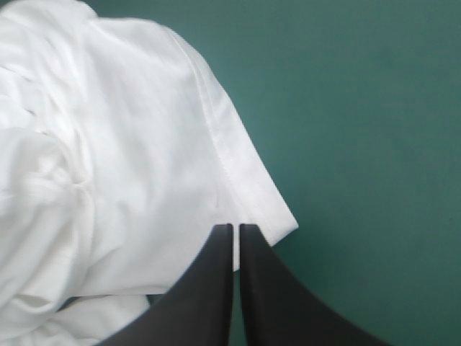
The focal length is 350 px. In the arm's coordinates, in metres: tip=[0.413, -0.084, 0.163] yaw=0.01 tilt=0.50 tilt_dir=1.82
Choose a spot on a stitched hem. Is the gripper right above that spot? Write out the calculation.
Stitched hem: at (230, 166)
Spot straight below the gripper: (250, 228)
Offset right in the image ≈ -0.013 m
Offset up in the image ≈ 0.036 m
Image right, in the arm's axes = (cos(yaw), sin(yaw)) = (cos(0.01), sin(0.01)) = (1.000, 0.010)
Image up, in the arm's axes = (-sin(yaw), cos(yaw)) = (-0.010, 1.000)
Move = offset right * image right + offset up * image up = -0.013 * (1.000, 0.010) + 0.036 * (-0.010, 1.000) = (-0.013, 0.036) m
New position = tip + move = (0.413, -0.084) + (-0.013, 0.036) = (0.400, -0.048) m
Distance to move = sqrt((-0.013)^2 + 0.036^2) = 0.038 m
Lined up (within 0.02 m)? 0.038 >= 0.02, so no
